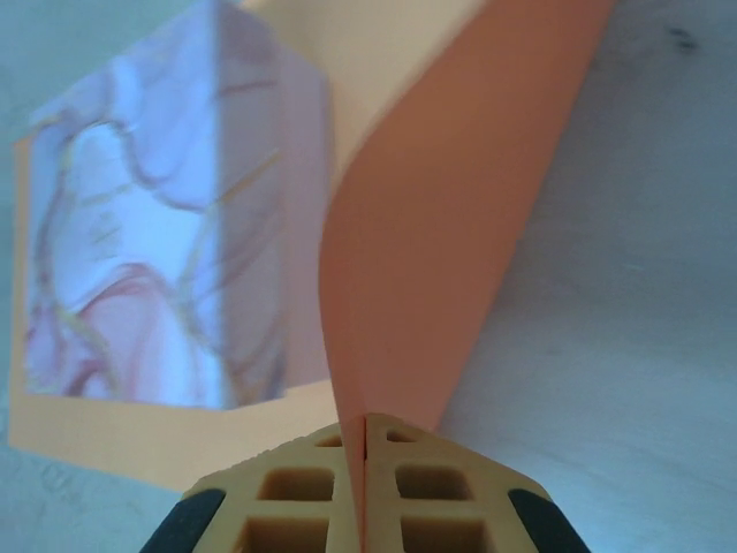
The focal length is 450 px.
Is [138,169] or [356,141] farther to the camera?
[356,141]

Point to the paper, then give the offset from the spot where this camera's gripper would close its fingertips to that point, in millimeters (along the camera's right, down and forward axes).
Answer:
[461, 230], offset (31, -48, 58)

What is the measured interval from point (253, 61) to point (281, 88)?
1.7cm

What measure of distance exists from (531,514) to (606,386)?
0.348 feet

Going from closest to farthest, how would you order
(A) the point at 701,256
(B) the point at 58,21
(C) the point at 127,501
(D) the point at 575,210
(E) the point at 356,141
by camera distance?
(A) the point at 701,256
(D) the point at 575,210
(E) the point at 356,141
(C) the point at 127,501
(B) the point at 58,21

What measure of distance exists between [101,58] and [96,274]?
0.801 feet

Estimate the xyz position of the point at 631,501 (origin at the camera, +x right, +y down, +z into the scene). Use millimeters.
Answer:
(84, 72, 141)

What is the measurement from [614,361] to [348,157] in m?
0.138

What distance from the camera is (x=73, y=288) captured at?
0.208 meters

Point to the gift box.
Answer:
(151, 255)

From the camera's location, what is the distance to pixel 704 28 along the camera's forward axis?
0.455 feet

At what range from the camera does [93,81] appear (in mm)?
207

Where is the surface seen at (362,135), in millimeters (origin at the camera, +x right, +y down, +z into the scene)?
(-2, -63, 208)

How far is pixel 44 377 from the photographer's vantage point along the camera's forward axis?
0.708 feet

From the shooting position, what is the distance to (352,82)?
0.698 ft

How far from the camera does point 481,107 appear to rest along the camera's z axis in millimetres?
146

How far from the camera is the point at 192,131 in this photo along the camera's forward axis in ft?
0.537

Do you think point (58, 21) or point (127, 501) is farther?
point (58, 21)

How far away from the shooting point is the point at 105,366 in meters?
0.188
